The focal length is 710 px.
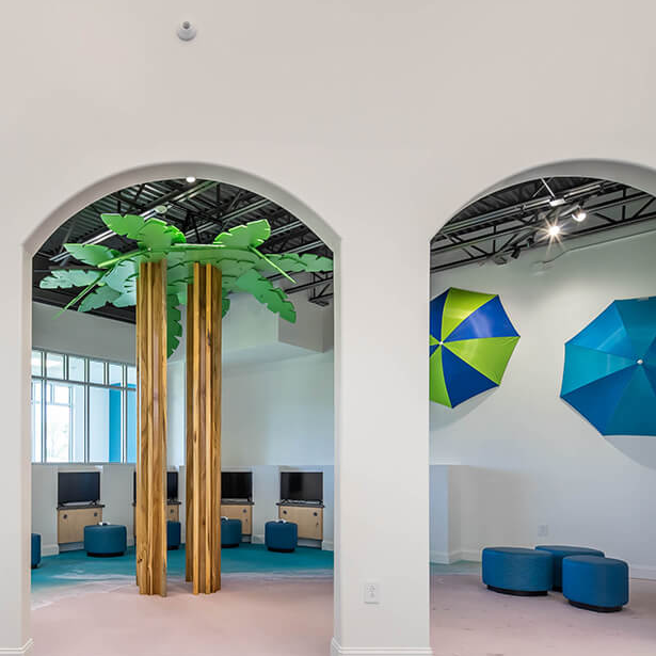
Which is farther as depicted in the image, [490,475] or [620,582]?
[490,475]

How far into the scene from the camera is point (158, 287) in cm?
741

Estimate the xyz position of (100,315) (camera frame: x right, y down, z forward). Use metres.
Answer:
(-4.24, -0.24, 13.25)

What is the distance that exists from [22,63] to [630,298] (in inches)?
282

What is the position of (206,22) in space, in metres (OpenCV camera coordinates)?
(-0.80, -2.00, 4.67)

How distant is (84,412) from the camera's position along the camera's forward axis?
532 inches

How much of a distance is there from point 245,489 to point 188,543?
494 centimetres

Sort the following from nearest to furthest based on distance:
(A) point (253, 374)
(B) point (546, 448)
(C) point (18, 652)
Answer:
(C) point (18, 652) < (B) point (546, 448) < (A) point (253, 374)

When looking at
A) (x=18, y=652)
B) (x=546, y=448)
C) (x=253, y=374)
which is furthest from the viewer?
(x=253, y=374)

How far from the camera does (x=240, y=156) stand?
4.65m

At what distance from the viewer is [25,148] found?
4.59 meters

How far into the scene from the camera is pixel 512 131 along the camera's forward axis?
4.69 m

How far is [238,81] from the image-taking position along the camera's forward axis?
4678 millimetres

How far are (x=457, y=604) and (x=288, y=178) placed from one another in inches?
173

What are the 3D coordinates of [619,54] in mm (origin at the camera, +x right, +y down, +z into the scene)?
(1919, -1800, 4695)

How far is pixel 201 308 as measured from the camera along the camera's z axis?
7.56m

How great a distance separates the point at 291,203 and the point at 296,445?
8.37 meters

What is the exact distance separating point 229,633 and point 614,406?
5.43m

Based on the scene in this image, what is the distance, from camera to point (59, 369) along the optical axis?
13.0 meters

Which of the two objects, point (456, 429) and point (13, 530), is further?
point (456, 429)

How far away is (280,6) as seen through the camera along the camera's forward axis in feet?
15.4

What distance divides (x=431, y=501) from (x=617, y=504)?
7.67ft

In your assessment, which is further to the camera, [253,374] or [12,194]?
[253,374]
